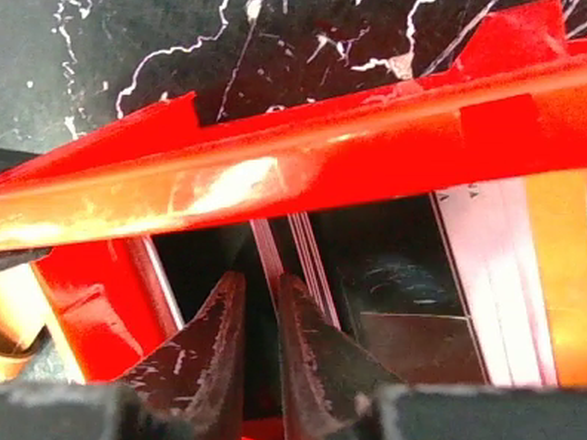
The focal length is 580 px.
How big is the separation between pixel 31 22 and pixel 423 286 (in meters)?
0.138

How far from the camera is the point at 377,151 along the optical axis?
0.217 ft

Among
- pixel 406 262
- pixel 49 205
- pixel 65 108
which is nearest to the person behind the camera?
pixel 49 205

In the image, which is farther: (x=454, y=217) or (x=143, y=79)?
(x=143, y=79)

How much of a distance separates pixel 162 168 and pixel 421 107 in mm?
35

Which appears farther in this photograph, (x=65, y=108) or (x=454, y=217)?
(x=65, y=108)

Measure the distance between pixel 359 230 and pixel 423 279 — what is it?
2.1cm

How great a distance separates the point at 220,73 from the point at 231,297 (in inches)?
2.55

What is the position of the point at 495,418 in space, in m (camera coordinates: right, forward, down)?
(0.012, 0.034, 0.011)

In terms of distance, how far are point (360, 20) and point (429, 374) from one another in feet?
0.316

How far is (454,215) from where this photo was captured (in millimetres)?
136

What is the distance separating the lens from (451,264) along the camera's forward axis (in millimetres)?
146

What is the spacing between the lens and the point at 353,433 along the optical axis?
43 mm

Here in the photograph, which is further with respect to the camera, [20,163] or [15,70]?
[15,70]

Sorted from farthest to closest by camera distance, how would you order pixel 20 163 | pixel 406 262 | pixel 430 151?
pixel 406 262 > pixel 20 163 > pixel 430 151

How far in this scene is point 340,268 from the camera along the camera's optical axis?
0.532ft

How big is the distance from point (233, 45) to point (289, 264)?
62 mm

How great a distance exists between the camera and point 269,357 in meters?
0.181

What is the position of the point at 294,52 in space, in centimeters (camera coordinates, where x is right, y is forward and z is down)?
(0.0, 14.6, -4.2)

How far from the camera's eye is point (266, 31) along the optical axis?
5.74 inches

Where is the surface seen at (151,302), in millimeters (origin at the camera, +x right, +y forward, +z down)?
(-44, 179, 26)

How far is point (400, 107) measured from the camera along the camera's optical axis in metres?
0.065

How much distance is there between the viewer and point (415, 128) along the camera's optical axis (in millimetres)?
64
